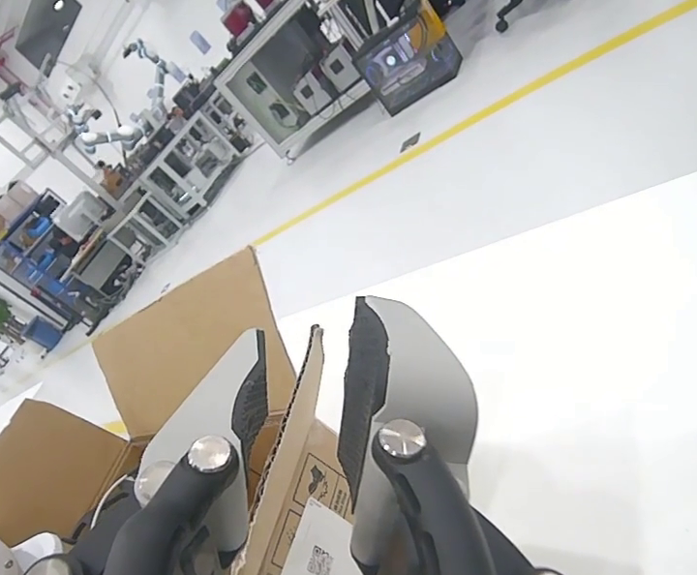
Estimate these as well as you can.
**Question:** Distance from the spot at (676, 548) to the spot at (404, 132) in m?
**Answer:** 2.63

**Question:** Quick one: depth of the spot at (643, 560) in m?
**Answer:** 0.27

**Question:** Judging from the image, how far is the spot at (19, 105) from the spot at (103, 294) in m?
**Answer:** 2.23

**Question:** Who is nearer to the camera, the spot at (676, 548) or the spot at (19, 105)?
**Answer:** spot at (676, 548)

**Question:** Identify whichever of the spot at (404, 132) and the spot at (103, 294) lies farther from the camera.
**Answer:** spot at (103, 294)

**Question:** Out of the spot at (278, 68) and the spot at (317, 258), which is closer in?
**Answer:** spot at (317, 258)

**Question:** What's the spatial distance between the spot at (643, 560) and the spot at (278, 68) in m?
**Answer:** 3.83

